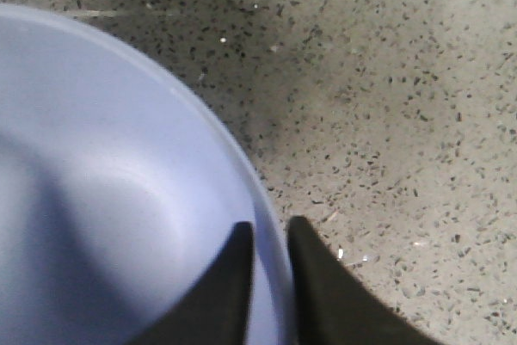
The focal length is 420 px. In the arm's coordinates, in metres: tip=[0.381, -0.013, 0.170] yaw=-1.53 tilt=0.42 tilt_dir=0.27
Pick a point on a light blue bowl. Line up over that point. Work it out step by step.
Light blue bowl: pixel (125, 184)
Spot straight below the gripper: (275, 250)
Gap right in the picture: about -0.058 m
Gap up in the picture: about 0.017 m
Picture right, in the arm's axes = (cos(yaw), sin(yaw)) = (cos(-1.53), sin(-1.53)) = (0.041, -0.999)
Picture up, in the arm's axes = (-sin(yaw), cos(yaw)) = (0.999, 0.041)
Move = gap right * picture right + gap up * picture up = -0.058 * (0.041, -0.999) + 0.017 * (0.999, 0.041) = (0.015, 0.059) m
New position = tip + move = (0.381, -0.013) + (0.015, 0.059) = (0.396, 0.046) m
Distance to move = sqrt(0.015^2 + 0.059^2) = 0.061 m
Lined up to begin with (within 0.02 m)? 0.061 >= 0.02, so no
